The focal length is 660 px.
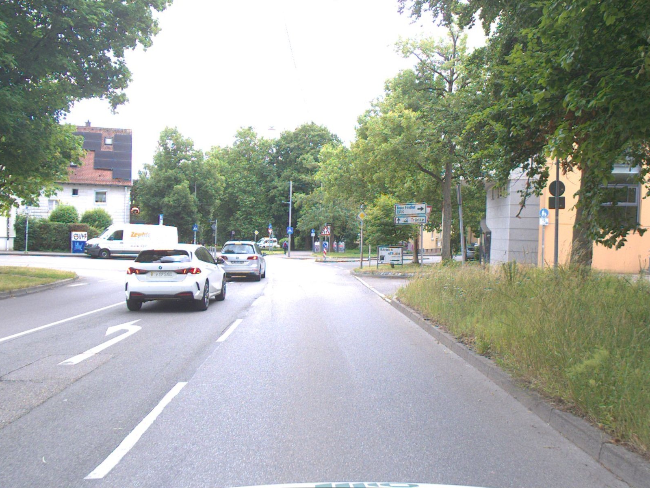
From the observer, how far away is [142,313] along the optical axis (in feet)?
48.6

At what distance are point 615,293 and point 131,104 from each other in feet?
53.9

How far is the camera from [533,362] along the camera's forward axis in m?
6.70

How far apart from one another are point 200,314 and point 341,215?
191ft

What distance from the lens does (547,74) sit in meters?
6.22

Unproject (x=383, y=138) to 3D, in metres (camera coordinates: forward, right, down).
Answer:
(29.42, 2.62, -4.51)

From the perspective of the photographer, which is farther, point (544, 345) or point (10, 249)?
point (10, 249)

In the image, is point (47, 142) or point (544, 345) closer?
point (544, 345)

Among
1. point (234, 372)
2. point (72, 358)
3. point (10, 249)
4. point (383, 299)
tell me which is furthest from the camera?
point (10, 249)

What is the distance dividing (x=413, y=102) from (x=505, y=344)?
22797mm

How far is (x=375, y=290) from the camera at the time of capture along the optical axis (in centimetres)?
2204

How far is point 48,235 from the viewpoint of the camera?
164 feet

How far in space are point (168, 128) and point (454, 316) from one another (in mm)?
64966

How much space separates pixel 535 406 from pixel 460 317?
4751 millimetres

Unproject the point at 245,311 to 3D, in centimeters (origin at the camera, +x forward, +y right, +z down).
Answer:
(1520, -182, 148)

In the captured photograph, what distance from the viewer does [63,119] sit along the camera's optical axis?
72.8 ft

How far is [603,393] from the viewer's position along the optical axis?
4927 mm

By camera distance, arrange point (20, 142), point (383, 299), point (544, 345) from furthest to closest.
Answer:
point (20, 142), point (383, 299), point (544, 345)

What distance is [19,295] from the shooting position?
18934 millimetres

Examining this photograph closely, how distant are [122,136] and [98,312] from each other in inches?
2206

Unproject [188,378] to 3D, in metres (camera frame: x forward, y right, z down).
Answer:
(7.69, -1.59, 1.50)

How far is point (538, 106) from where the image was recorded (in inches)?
262

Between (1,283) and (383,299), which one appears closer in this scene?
(383,299)
